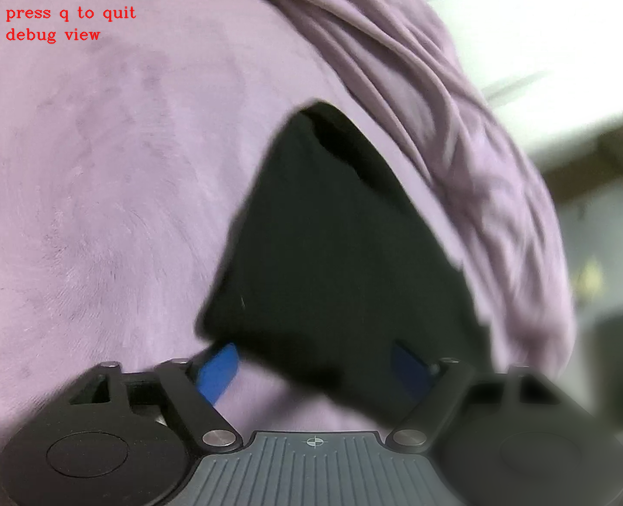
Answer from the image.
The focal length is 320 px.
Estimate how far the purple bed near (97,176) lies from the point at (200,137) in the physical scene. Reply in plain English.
Best guess: 8.1 centimetres.

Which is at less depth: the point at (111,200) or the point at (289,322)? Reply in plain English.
That would be the point at (111,200).

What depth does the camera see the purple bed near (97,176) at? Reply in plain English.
About 13.3 centimetres.

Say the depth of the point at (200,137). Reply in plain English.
The camera is 19.6 centimetres from the point at (200,137).

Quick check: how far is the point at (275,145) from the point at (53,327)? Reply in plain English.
Close to 20.8 centimetres.

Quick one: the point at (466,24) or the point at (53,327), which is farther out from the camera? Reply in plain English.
Farther: the point at (466,24)

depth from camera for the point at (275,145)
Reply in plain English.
Close to 25.1 centimetres.

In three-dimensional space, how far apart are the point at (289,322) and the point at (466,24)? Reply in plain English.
Close to 210.6 centimetres.

